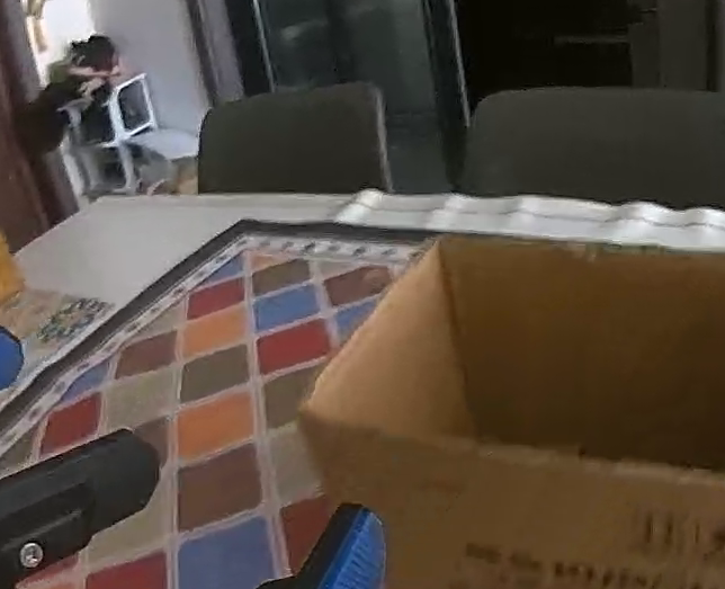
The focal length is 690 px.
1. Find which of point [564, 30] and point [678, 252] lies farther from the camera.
Point [564, 30] is farther.
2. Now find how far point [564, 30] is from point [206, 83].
Straight line: 2.001 m.
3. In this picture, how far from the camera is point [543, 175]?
Close to 0.774 m.
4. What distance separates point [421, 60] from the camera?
Roughly 1.765 m from the viewpoint.
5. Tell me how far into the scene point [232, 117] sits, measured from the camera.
Looks like 1.130 m.
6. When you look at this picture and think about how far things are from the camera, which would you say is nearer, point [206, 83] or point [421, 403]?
Point [421, 403] is the nearer one.
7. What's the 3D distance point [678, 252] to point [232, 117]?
approx 0.947 m
